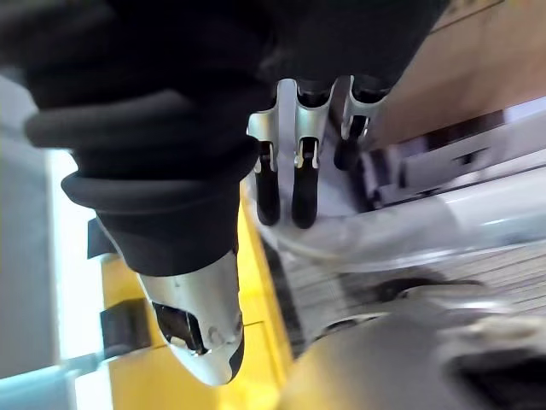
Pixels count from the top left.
In camera coordinates, pixel (476,188) has a depth of 3.3 inches.
The actual distance between pixel (52,39) and pixel (508,206) is close to 4.5 inches.
Of pixel (361,347) and pixel (91,144), the one farther from the camera is pixel (361,347).
In camera coordinates, pixel (52,39) has a depth of 1.4 inches.
Of pixel (508,206) and pixel (55,125), the one farther from the camera is pixel (508,206).
The camera is separated from pixel (221,261) by 3.0 inches.
